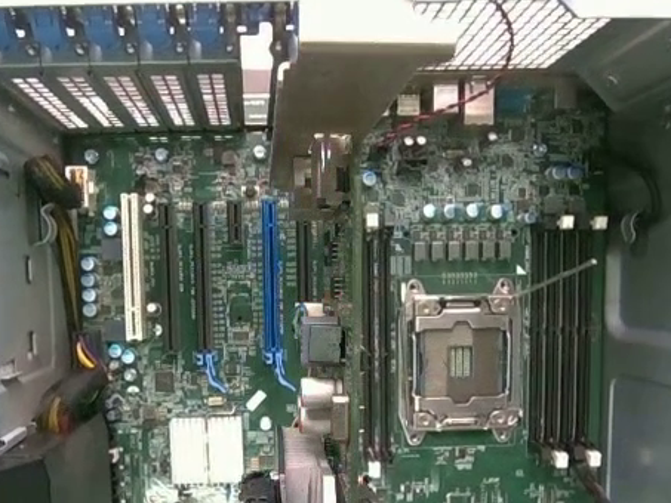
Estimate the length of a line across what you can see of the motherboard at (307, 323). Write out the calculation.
Real span: about 31.8 cm
Endpoints: (85, 323), (600, 323)
Apparent span = 600 - 85 = 515 px
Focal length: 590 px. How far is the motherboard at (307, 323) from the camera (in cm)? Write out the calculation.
Depth = focal length * real span / apparent span = 590 * 31.8 / 515 = 36.4 cm
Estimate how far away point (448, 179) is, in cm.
35.3
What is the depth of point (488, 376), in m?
0.36
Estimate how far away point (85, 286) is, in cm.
34.8
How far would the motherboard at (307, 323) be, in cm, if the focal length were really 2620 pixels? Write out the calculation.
Depth = focal length * real span / apparent span = 2620 * 31.8 / 515 = 161.8 cm
